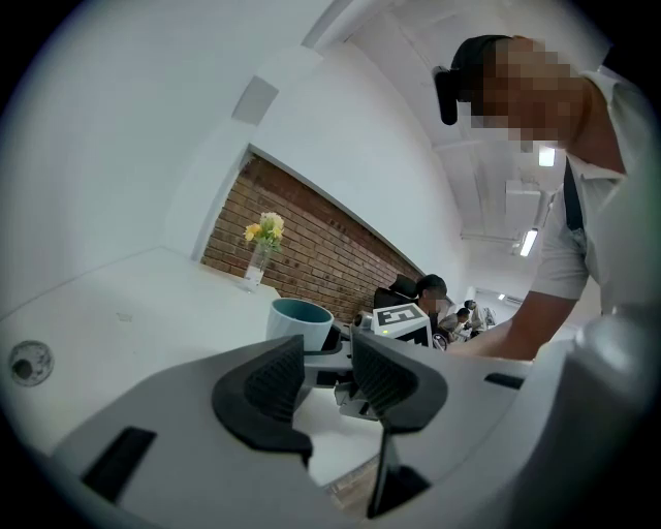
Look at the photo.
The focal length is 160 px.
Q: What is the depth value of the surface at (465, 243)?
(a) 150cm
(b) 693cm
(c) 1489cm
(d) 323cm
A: (d) 323cm
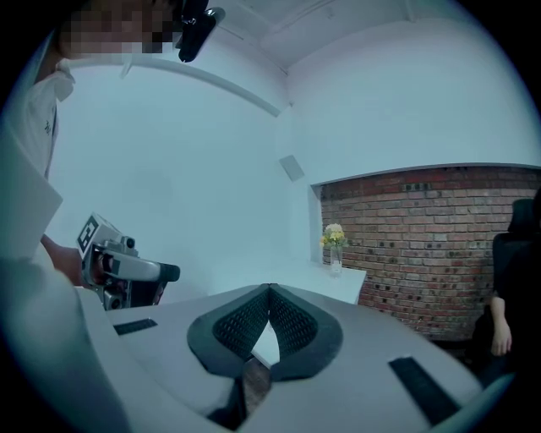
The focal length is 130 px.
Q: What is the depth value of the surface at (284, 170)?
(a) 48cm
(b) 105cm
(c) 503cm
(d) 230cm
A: (b) 105cm
